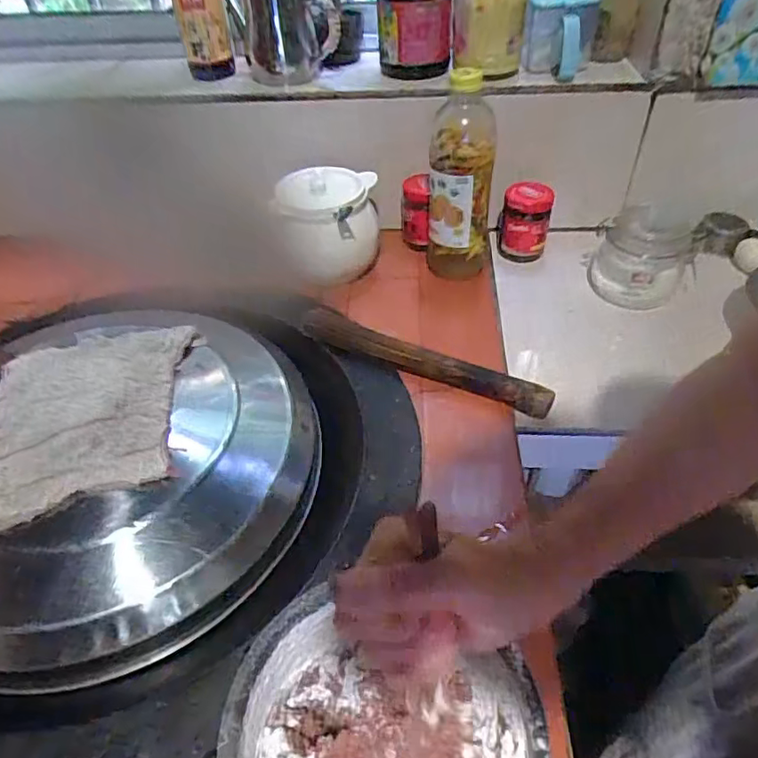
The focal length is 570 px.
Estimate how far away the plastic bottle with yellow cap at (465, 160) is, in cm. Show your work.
Opposite edges: (463, 67), (460, 278)
Physical span ≈ 27.7 cm
Span in pixels = √((463 − 460)² + (278 − 67)²) = 211 px
Depth = focal length × physical span ÷ span in pixels = 570 × 27.7 ÷ 211 = 74.8 cm
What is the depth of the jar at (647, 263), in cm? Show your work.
Opposite edges: (661, 207), (617, 306)
Physical span ≈ 14.3 cm
Span in pixels = √((661 − 617)² + (306 − 207)²) = 108 px
Depth = focal length × physical span ÷ span in pixels = 570 × 14.3 ÷ 108 = 75.5 cm
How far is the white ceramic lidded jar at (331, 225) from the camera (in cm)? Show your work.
Opposite edges: (325, 166), (325, 285)
Physical span ≈ 16.5 cm
Span in pixels = 285 − 166 = 119 px
Depth = focal length × physical span ÷ span in pixels = 570 × 16.5 ÷ 119 = 79.0 cm
